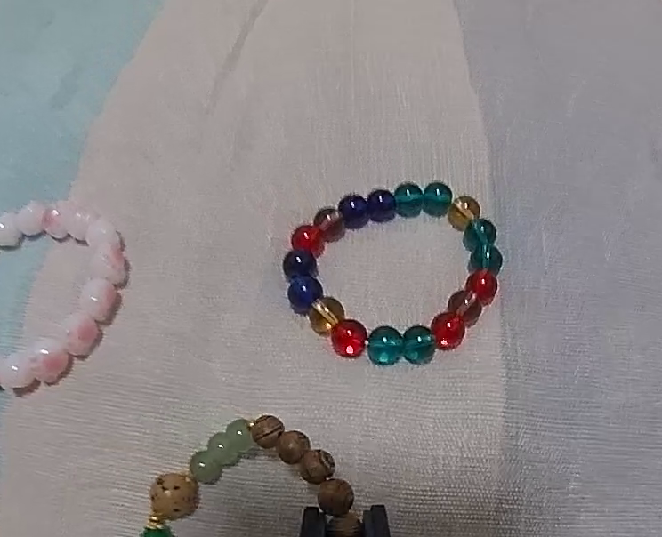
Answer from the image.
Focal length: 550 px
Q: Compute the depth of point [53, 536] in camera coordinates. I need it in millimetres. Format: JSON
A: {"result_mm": 127}
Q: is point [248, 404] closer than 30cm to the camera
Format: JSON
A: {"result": true}
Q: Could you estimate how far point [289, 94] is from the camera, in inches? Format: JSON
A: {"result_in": 8.3}
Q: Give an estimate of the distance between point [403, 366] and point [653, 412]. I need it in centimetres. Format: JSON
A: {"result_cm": 7.9}
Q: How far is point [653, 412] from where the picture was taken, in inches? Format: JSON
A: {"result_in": 5.6}
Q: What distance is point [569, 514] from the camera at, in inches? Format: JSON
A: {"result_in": 5.0}
